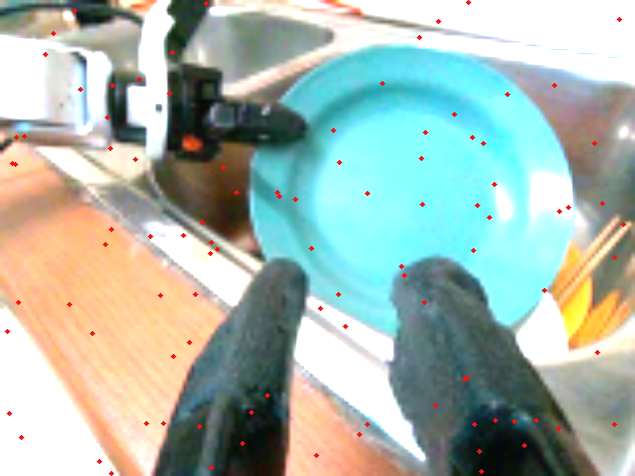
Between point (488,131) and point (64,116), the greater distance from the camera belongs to point (488,131).
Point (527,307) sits 0.269 meters from the camera.
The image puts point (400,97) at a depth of 0.313 meters.
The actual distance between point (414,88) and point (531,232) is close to 0.140 meters.
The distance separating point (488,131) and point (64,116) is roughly 0.292 meters.
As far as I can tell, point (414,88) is 0.310 meters from the camera.
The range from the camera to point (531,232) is 0.292 meters.
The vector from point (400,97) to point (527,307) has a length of 0.181 meters.
